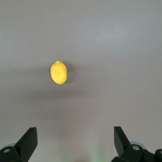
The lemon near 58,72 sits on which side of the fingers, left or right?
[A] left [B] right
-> A
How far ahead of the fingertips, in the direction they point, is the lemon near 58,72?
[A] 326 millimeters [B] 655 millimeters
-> A
